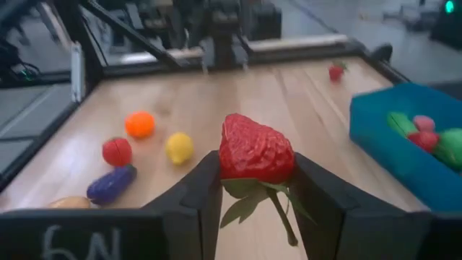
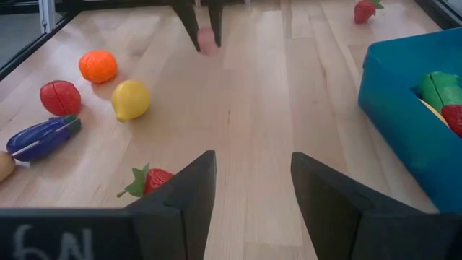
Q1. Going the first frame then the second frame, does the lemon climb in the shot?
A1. Yes.

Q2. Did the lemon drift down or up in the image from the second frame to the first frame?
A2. Down.

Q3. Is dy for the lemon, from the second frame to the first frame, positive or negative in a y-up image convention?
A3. Negative.

